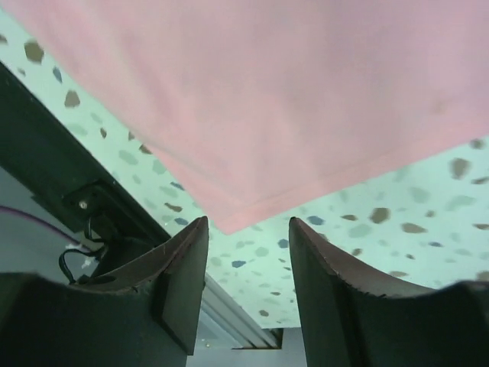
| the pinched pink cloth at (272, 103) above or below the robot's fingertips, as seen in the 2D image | above |
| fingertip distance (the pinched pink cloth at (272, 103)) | 0.11m |
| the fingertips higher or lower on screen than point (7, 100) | lower |
